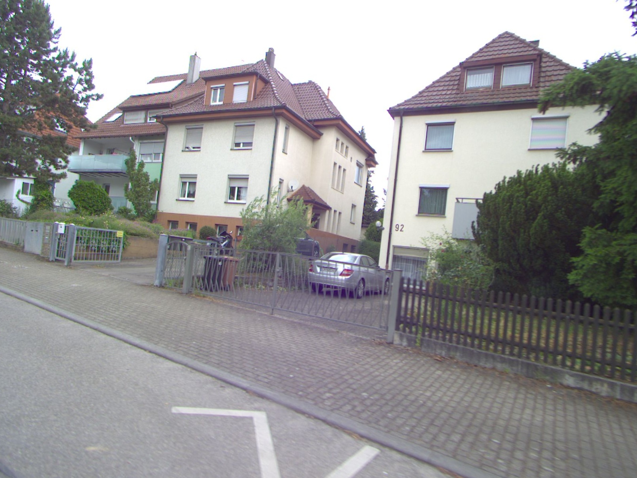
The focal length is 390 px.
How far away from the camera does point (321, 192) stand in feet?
78.1

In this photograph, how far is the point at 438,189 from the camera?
17.3 metres

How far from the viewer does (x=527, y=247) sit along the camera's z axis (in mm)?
8906

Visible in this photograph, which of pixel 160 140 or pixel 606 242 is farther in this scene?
pixel 160 140

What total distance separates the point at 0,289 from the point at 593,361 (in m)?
10.3

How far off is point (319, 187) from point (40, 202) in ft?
47.4

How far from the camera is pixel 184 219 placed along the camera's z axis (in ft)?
76.3

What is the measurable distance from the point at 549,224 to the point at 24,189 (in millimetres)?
23253

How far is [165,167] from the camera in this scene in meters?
24.4

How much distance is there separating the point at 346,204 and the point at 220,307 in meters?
18.8

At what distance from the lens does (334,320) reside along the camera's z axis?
747 centimetres

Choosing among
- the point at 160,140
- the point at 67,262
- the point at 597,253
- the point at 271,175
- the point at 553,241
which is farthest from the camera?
the point at 160,140

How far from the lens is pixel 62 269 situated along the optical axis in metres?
11.2

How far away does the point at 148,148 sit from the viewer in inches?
1068

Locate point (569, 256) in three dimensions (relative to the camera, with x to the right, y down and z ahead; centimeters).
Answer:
(538, 37, 851)

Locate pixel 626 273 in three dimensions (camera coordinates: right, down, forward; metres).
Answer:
(5.32, 0.58, 6.88)

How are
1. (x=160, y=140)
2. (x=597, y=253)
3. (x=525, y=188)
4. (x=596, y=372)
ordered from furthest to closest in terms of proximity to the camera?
(x=160, y=140), (x=525, y=188), (x=597, y=253), (x=596, y=372)

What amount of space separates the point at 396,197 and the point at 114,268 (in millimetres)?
11685

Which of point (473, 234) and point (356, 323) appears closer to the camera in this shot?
point (356, 323)

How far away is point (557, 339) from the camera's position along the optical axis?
6.75m

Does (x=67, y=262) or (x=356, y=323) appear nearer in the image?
(x=356, y=323)

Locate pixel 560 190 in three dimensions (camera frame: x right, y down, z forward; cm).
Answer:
(528, -102, 869)

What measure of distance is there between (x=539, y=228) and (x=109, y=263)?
1302 cm
